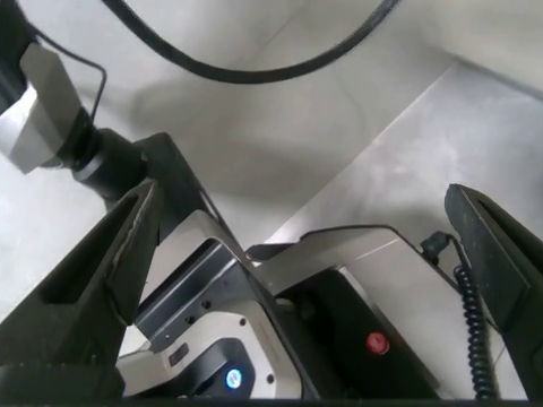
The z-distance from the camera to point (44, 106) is 46cm.
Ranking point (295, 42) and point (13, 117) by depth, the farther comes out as point (295, 42).
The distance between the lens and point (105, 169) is 56cm.
